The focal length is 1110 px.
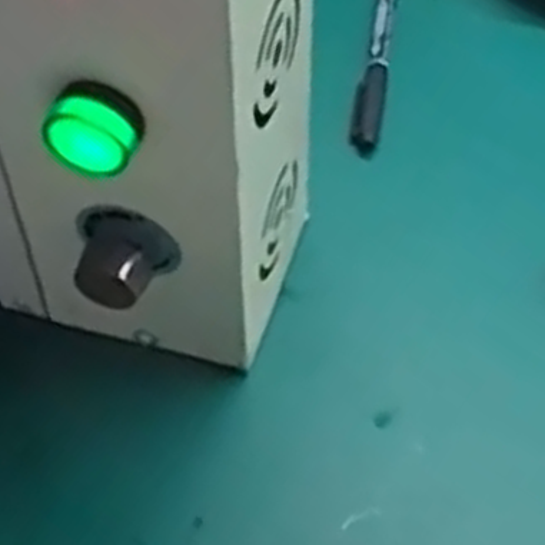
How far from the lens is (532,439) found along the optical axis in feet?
1.423

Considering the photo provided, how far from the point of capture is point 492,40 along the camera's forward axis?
21.95 inches

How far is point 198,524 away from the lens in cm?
41.6

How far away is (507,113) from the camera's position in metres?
0.533

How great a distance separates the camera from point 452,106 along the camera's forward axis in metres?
0.530

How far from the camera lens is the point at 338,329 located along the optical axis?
463mm

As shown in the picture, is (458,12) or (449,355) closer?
(449,355)

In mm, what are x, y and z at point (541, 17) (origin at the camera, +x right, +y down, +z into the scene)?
(142, -133, 570)

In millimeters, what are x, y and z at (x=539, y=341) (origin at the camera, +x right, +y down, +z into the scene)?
(111, 28, 461)

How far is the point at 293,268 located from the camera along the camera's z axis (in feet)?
1.561

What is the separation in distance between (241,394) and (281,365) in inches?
0.79

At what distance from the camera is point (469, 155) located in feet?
1.700

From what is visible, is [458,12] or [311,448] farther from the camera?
[458,12]

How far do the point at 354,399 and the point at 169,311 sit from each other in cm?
8.1

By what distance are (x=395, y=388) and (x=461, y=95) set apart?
164mm

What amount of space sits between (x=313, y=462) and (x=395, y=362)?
0.182 feet

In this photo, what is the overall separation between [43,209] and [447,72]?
0.229 meters

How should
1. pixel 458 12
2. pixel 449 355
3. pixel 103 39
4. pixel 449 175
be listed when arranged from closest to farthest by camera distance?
pixel 103 39, pixel 449 355, pixel 449 175, pixel 458 12

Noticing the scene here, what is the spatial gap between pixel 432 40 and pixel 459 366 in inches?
7.17

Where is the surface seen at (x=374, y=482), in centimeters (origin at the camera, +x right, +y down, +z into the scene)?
(3.8, 7.8, 42.5)

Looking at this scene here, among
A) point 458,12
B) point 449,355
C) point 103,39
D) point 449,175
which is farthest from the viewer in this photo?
point 458,12

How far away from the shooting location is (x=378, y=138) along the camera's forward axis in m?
0.516

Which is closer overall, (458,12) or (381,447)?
(381,447)
